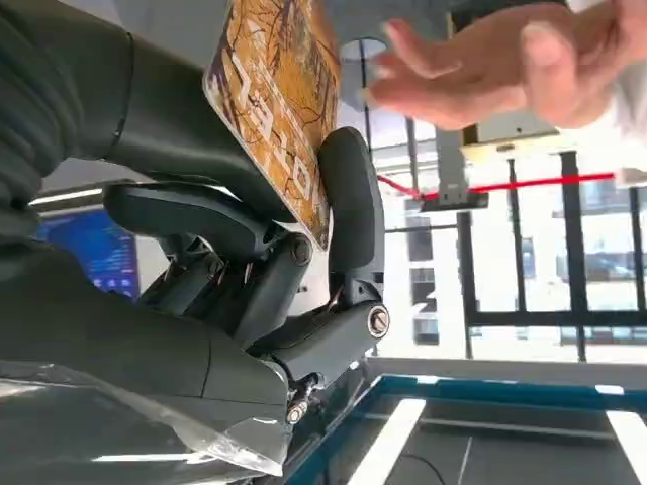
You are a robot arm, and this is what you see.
camera range to the spot at (92, 259) ... 19.8 ft
depth at the spot at (361, 72) ... 10.2 ft
depth to the spot at (456, 206) ... 10.7 ft
the spot at (598, 418) depth ... 10.4 ft
